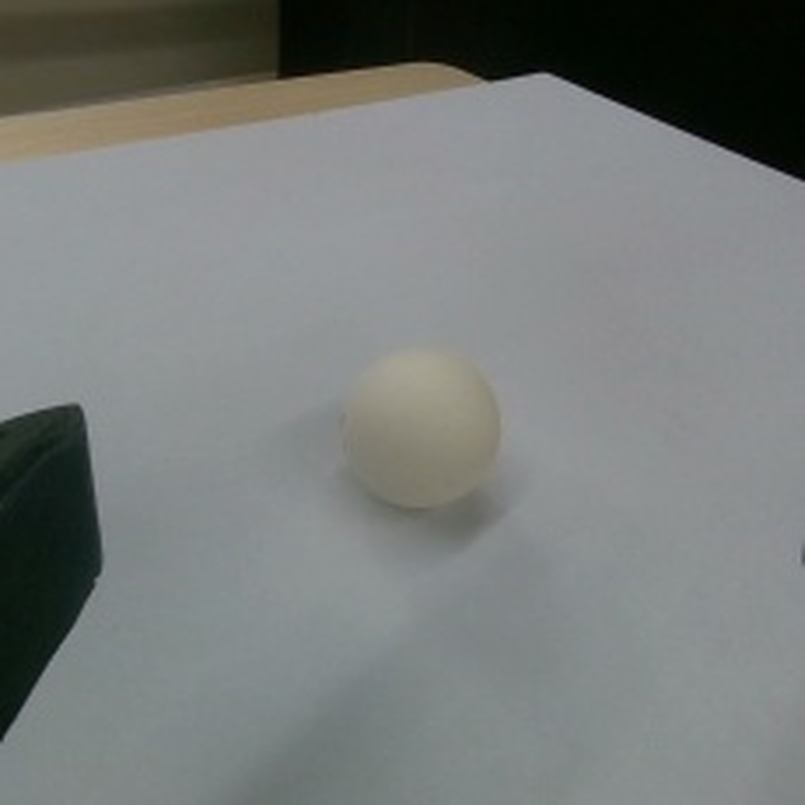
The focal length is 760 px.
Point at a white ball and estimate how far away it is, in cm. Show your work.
Pixel: (421, 432)
Edge pixels: (344, 428), (498, 428)
Size in the image = 498 - 344 = 154 px
True size ≈ 3.7 cm
Distance from the camera = focal length × true size / size in the image = 760 × 3.7 / 154 = 18.3 cm
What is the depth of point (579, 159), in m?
0.41
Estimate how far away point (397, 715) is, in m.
0.15
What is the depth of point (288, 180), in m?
0.34
